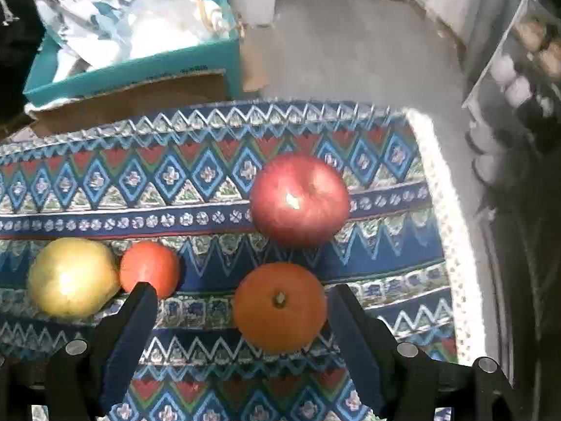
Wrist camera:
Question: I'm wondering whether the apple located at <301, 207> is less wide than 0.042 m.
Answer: no

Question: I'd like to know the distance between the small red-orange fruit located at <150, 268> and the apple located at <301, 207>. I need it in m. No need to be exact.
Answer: 0.11

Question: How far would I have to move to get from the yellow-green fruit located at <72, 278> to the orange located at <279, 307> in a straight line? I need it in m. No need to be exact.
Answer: 0.14

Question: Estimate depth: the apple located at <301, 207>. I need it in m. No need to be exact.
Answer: 0.19

